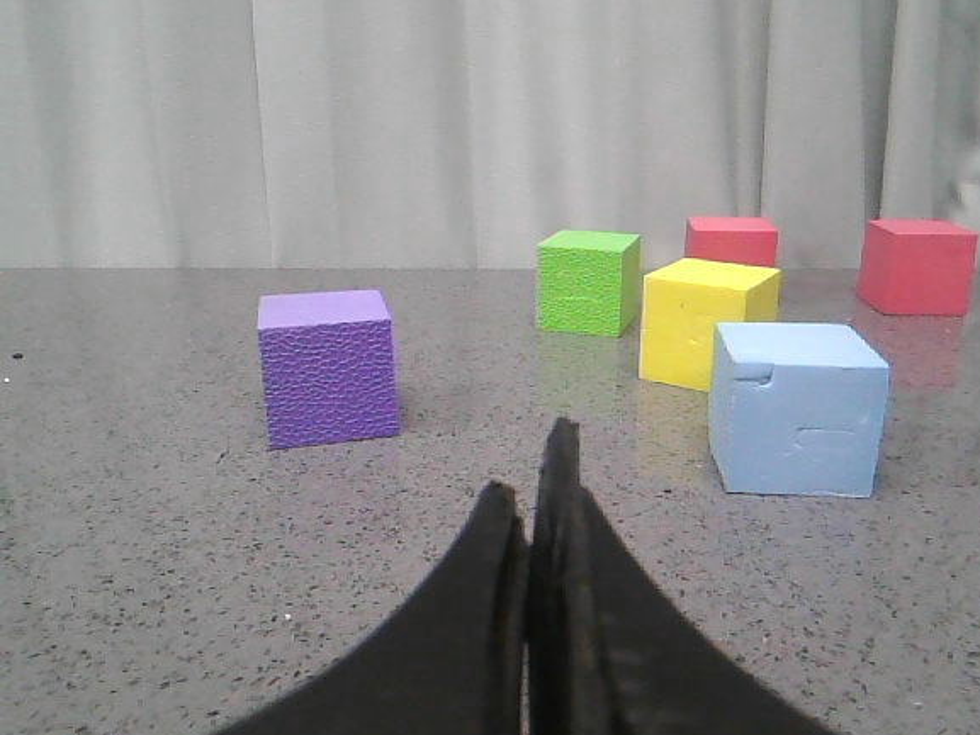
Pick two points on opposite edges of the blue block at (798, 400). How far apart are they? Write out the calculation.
True size: about 7.6 cm
Opposite edges: (795, 492), (801, 324)
Apparent size = sqrt((801 - 795)^2 + (492 - 324)^2) = 168 px
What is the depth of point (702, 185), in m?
0.743
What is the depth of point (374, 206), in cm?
74.2
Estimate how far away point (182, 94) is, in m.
0.711
